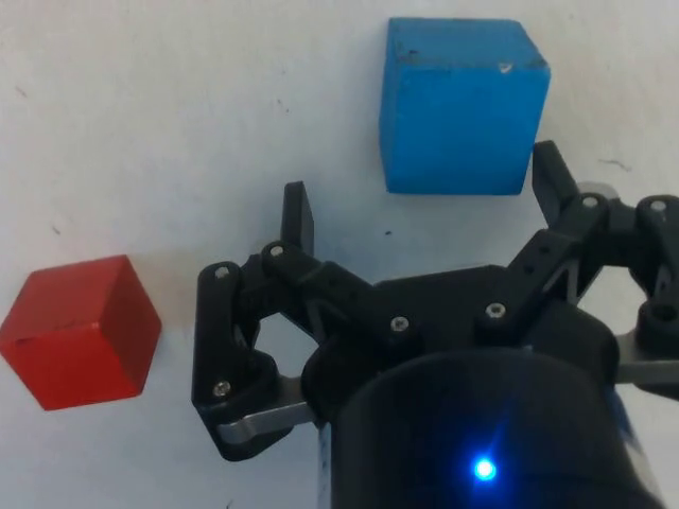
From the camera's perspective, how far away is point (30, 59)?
253mm

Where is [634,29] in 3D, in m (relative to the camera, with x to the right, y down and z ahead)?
(0.113, -0.092, 0.251)

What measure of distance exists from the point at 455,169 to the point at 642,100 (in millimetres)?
100

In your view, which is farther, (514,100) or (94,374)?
(94,374)

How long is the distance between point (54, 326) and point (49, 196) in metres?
0.059

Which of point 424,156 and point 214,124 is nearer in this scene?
point 424,156

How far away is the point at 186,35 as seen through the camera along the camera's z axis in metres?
0.249

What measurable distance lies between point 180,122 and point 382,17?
0.305 ft

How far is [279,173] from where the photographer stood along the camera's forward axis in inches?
11.33

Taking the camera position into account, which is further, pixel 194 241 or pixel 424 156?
pixel 194 241

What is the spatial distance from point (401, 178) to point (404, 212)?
0.072 m

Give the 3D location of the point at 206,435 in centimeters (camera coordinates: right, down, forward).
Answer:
(-8.5, 10.6, 40.7)

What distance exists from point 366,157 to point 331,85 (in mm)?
36

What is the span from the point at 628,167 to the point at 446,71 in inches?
4.99

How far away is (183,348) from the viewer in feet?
1.174

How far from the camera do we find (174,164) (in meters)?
0.284

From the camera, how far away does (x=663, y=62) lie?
260 millimetres

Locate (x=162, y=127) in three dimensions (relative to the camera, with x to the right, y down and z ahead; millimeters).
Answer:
(-75, -58, 272)

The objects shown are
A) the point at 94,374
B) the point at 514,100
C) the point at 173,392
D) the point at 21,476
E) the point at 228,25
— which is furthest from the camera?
the point at 21,476

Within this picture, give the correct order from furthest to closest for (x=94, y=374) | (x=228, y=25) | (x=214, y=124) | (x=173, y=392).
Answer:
(x=173, y=392) > (x=94, y=374) > (x=214, y=124) > (x=228, y=25)

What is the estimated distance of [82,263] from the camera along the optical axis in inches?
12.45

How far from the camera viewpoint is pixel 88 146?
278mm

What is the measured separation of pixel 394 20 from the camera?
24.4 cm
